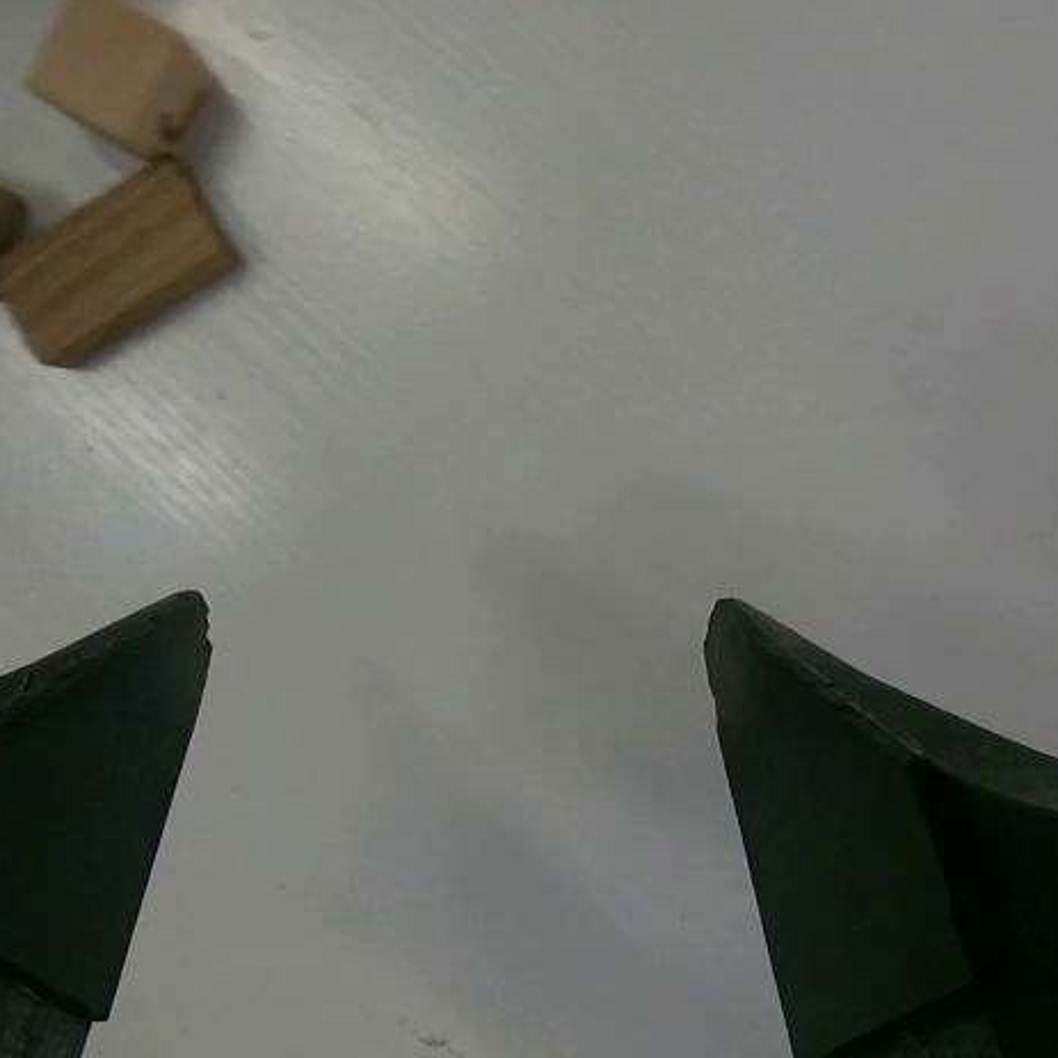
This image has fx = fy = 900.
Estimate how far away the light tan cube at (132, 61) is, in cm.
21.8
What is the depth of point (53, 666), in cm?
10.8
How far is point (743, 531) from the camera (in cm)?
24.4
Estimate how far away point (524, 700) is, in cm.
25.0
